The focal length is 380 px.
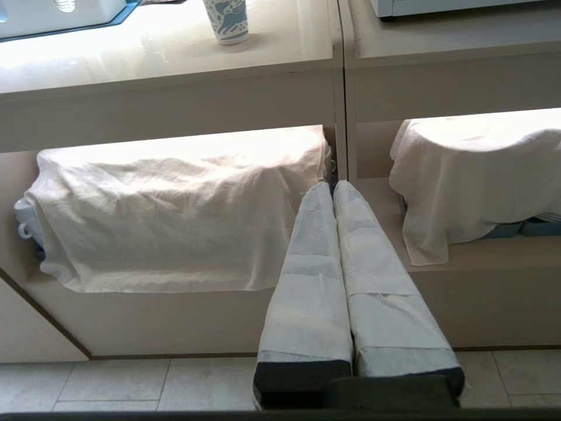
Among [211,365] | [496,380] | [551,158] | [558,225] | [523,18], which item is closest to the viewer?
[523,18]

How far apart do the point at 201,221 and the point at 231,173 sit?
0.132 meters

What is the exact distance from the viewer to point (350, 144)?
622 mm

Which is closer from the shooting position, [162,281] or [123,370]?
[162,281]

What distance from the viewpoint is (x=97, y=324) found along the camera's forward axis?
1094 millimetres

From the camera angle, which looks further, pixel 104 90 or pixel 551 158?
pixel 551 158

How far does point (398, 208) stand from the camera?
0.980 metres

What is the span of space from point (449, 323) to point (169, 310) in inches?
29.28

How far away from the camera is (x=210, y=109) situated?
1.933 ft

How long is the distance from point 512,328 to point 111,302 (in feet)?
3.484

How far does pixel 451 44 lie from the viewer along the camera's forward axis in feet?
1.675

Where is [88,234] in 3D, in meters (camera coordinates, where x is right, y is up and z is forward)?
(-0.470, -0.060, 0.954)

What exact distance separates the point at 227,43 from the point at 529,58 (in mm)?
442

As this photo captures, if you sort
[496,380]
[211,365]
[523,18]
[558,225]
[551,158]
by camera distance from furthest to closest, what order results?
[211,365]
[496,380]
[558,225]
[551,158]
[523,18]

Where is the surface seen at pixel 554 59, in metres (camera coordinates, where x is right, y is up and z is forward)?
(0.372, 0.204, 0.494)

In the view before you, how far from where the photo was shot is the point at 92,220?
3.096 feet

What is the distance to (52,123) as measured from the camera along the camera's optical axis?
628 millimetres

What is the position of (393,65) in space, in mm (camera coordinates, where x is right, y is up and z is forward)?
(156, 200, 516)

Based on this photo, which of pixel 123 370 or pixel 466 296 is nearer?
pixel 466 296

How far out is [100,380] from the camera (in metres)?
1.211

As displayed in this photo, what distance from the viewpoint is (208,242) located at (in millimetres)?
909

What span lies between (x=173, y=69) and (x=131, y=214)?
1.494ft

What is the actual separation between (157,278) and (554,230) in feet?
3.094
